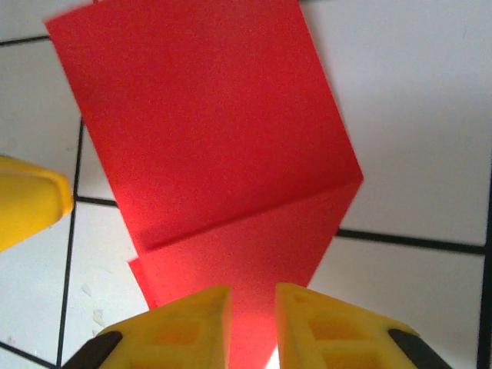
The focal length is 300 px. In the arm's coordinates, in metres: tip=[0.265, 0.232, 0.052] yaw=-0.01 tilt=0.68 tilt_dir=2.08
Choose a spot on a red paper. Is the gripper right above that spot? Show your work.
Red paper: pixel (204, 98)
Spot straight below the gripper: (284, 279)
Error right in the image: about -0.031 m
Error up in the image: about 0.079 m
Image right, in the arm's axes = (cos(yaw), sin(yaw)) = (cos(-0.01), sin(-0.01)) = (1.000, -0.010)
Image up, in the arm's axes = (-sin(yaw), cos(yaw)) = (0.010, 1.000)
Move = error right * image right + error up * image up = -0.031 * (1.000, -0.010) + 0.079 * (0.010, 1.000) = (-0.030, 0.079) m
Goal = tip + move = (0.265, 0.232) + (-0.030, 0.079) = (0.235, 0.311) m
Length of the move = sqrt((-0.030)^2 + 0.079^2) = 0.085 m
Lined up (within 0.02 m)? 0.085 >= 0.02, so no
